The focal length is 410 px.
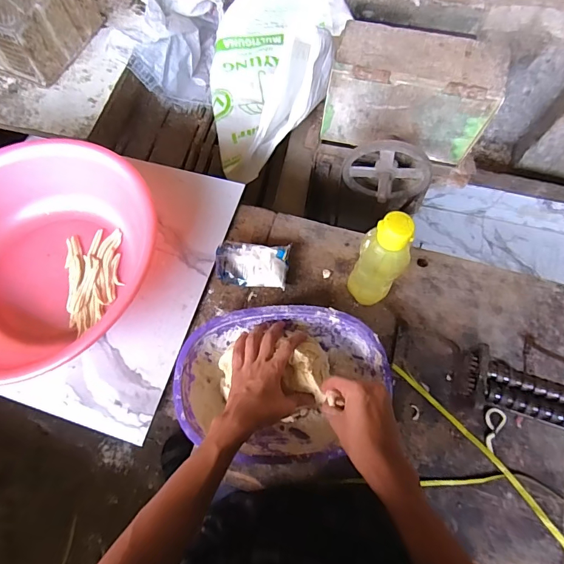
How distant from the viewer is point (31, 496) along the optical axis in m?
1.337

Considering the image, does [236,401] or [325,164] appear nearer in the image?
[236,401]

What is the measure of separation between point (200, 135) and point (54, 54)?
48.4cm

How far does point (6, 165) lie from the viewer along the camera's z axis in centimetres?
70.3

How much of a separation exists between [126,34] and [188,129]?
331mm

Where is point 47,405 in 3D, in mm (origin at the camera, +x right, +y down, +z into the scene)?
(-372, 196, 631)

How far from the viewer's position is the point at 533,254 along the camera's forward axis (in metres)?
1.705

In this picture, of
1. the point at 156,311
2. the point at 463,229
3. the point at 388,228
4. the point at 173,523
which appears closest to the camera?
the point at 173,523

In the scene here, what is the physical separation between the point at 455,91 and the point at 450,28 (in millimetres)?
834

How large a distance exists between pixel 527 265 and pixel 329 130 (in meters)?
1.126

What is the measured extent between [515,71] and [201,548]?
185.8 cm

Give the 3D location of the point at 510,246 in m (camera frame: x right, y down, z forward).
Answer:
(0.923, -0.147, 1.715)

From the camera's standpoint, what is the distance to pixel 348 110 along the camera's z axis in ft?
3.140

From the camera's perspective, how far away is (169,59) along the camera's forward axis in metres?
1.318

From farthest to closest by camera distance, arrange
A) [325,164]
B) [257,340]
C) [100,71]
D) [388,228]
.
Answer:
[100,71], [325,164], [257,340], [388,228]

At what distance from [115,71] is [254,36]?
43.4 centimetres

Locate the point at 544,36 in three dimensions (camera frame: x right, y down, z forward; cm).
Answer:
(91.9, -86.4, 147.7)

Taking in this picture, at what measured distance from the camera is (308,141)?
106.3 cm

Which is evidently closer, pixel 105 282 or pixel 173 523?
pixel 173 523

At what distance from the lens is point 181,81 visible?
138.8 centimetres

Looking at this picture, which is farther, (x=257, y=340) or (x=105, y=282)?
(x=105, y=282)

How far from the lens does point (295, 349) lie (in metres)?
0.592

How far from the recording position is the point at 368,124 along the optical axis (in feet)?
3.208
